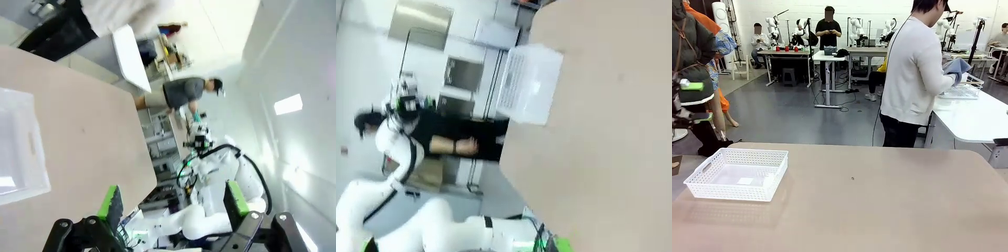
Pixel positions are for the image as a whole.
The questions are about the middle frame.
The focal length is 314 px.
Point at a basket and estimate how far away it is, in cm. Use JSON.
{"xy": [529, 85], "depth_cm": 75.8}
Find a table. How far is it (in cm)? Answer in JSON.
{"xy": [632, 106], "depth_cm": 47.7}
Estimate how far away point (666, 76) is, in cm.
40.0
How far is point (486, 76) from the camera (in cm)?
407.4
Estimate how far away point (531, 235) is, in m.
1.014
